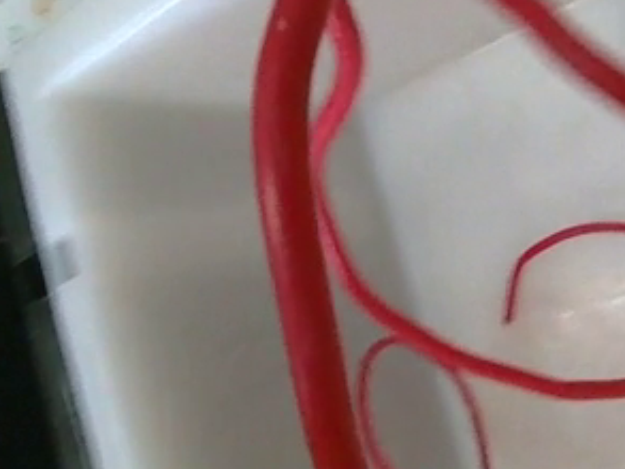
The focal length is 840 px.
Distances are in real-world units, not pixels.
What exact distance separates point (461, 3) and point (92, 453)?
0.10 m

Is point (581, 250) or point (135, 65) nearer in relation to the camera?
point (135, 65)

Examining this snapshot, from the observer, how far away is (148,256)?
0.14m

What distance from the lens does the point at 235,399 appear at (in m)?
0.15

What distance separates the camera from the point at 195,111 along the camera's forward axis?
0.15 metres

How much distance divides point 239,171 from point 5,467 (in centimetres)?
13.6

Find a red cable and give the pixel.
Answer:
[286, 186]

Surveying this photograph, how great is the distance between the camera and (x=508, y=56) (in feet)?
0.54

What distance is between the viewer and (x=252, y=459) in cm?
14.6

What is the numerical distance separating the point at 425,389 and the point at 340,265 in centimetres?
3.3

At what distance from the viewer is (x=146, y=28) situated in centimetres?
12.1

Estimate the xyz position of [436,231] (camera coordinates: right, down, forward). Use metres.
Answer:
(0.027, -0.001, 0.180)

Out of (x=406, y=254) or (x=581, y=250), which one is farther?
(x=406, y=254)

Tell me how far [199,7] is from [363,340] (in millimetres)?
88

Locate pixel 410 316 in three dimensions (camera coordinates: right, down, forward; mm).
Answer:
(22, 18, 185)

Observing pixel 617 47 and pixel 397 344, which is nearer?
pixel 617 47

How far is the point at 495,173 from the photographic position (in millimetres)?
169

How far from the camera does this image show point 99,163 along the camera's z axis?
0.13 meters
